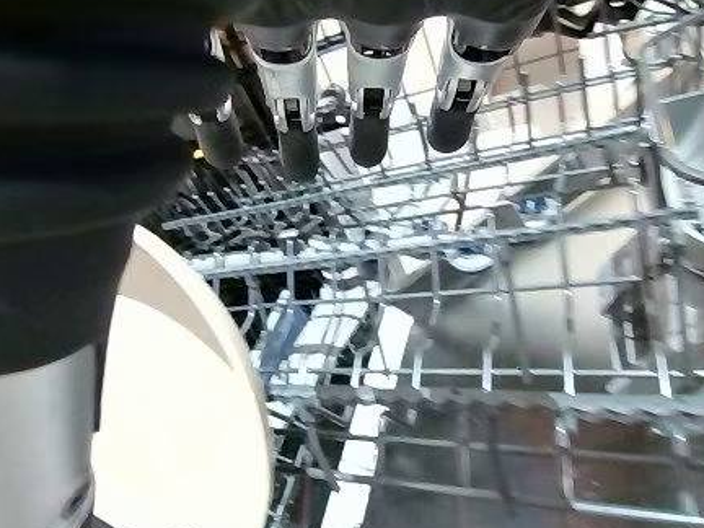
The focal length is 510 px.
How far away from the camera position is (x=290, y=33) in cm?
13.3

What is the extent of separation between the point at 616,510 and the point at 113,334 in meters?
0.243

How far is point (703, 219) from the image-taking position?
27.7 cm

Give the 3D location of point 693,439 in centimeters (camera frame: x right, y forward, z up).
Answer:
(15.2, 24.2, -7.9)

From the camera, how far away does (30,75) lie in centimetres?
4.2

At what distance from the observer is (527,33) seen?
0.112 metres

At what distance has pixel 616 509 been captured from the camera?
0.783 feet

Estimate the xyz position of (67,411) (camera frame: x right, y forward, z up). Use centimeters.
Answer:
(-3.7, 6.3, -1.9)

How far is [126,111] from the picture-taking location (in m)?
0.050

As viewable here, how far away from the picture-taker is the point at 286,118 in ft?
0.576

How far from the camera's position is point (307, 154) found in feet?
0.620

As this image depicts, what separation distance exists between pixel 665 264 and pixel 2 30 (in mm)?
270

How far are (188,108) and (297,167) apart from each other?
0.446 feet

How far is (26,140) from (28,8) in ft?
0.037

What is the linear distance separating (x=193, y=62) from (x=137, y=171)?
0.013 meters

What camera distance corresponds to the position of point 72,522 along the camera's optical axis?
0.241 ft

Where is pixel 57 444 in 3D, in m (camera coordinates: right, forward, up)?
(-0.039, 0.065, -0.024)
